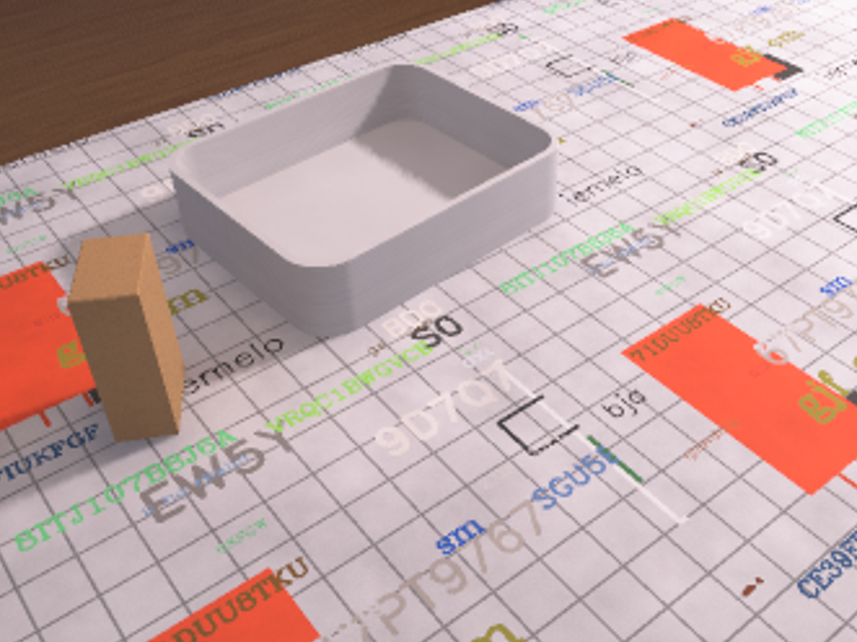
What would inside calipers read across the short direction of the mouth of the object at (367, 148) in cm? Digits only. 15.8
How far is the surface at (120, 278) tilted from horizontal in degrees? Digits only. 0
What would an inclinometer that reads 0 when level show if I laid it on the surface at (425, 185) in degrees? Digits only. 0
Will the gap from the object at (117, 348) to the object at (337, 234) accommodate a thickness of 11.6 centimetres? No.
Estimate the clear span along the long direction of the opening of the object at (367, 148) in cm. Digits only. 19.4
